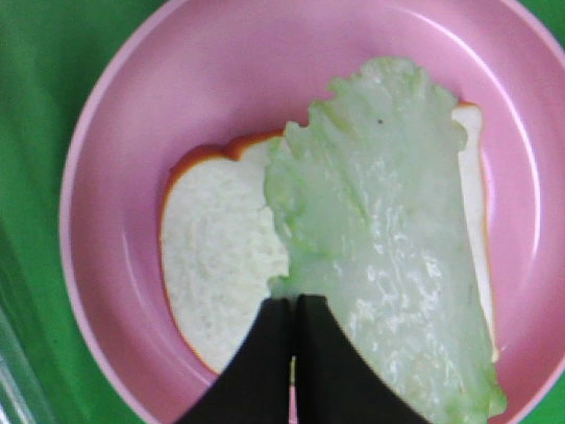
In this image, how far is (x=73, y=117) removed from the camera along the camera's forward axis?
0.197m

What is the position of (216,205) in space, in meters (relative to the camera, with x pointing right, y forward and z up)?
(-0.024, 0.187, 0.002)

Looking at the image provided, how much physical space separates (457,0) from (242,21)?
80 mm

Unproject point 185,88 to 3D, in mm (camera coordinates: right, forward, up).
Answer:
(-36, 192, 46)

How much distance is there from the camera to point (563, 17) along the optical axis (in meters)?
0.223

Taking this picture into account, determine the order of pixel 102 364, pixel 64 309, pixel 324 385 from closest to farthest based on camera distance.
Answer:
pixel 324 385 → pixel 102 364 → pixel 64 309

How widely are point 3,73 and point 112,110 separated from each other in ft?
0.162

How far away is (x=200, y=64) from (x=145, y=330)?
0.335 ft

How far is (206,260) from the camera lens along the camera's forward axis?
0.629 feet

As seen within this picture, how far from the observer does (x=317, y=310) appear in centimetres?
10.8

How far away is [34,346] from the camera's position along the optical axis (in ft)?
0.685

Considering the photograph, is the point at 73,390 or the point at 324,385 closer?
the point at 324,385

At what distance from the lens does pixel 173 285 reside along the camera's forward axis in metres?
0.191

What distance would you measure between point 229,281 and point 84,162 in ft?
0.216

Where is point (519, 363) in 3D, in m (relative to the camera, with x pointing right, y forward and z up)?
(0.101, 0.220, -0.064)

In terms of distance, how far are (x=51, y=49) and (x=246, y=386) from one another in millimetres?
163

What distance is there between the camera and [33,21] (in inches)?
7.53

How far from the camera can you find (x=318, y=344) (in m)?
0.094

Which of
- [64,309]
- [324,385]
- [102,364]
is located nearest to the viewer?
[324,385]

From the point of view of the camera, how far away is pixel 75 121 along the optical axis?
197 millimetres

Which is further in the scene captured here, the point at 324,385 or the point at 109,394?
the point at 109,394

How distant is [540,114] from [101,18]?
0.175 metres
